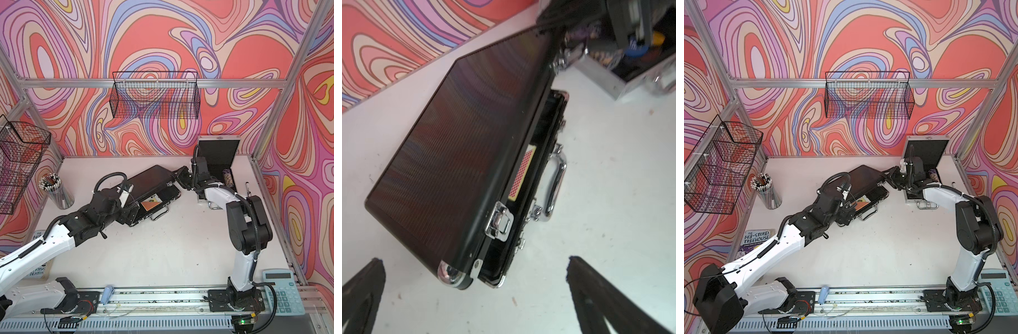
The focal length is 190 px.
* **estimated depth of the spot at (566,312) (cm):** 25.2
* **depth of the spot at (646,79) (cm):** 37.1
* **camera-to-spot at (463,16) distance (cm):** 44.4
